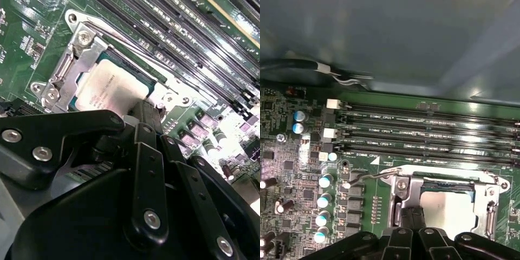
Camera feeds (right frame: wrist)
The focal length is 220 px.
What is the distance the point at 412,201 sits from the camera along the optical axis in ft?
0.522

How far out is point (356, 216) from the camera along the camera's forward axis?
0.529ft

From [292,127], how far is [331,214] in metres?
0.075

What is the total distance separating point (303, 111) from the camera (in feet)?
0.526

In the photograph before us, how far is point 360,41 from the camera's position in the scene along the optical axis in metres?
0.084

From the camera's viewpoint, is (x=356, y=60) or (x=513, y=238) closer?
(x=356, y=60)

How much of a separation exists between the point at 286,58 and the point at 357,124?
0.228 ft

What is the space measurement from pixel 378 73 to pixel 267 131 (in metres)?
0.102

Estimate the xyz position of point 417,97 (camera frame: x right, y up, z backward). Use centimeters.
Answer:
(2.1, 2.5, -16.7)

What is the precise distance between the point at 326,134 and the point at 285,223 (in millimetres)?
81

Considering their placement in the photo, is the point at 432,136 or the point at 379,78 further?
the point at 432,136

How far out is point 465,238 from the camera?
3.88 inches

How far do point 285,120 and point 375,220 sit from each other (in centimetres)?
10.4

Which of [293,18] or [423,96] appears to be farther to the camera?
[423,96]

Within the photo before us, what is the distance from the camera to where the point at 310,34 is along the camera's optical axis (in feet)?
0.270

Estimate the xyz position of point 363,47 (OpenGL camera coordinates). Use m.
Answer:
(-0.011, 0.034, -0.091)

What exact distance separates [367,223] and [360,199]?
0.83 inches

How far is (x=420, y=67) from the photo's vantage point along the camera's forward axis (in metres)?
0.106

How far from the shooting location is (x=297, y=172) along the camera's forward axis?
16.8 cm

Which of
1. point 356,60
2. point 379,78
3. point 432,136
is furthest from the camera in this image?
point 432,136

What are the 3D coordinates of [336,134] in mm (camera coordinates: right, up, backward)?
(-38, -3, -152)

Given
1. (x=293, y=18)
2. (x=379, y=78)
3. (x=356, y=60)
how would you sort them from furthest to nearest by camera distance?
(x=379, y=78), (x=356, y=60), (x=293, y=18)

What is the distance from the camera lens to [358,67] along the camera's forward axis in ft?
0.390
